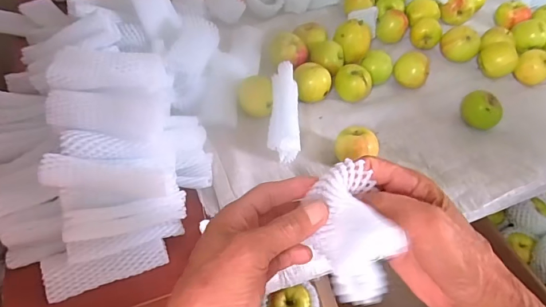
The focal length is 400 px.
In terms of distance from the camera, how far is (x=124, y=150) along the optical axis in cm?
46.8

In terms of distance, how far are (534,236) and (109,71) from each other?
0.74 meters

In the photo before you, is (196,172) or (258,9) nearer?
(196,172)

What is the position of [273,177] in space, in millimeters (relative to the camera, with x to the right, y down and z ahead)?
(1, 34, 555)

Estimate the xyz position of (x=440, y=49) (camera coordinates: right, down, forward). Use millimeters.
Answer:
(326, -203, 760)

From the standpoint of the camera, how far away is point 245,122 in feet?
1.94

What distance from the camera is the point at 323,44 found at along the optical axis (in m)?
0.69

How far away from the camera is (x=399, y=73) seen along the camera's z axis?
2.226 ft

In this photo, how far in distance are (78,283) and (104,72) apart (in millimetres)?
246

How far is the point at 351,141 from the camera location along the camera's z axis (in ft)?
1.79

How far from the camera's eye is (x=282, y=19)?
80.4 cm

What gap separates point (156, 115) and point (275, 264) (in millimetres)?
243

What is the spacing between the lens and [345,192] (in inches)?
11.65

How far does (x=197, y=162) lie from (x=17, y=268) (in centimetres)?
22.7

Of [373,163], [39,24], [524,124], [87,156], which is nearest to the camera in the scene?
[373,163]

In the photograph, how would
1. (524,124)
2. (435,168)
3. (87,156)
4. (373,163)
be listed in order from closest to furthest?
(373,163)
(87,156)
(435,168)
(524,124)

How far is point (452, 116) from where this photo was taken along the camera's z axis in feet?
2.10

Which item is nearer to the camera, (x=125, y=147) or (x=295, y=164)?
(x=125, y=147)

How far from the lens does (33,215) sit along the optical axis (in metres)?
0.46

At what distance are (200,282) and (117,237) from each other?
22.7cm

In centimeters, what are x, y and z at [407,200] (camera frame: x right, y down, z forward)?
(9.7, 3.4, 28.6)

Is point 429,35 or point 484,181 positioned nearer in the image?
point 484,181

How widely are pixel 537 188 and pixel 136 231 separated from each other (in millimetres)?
535
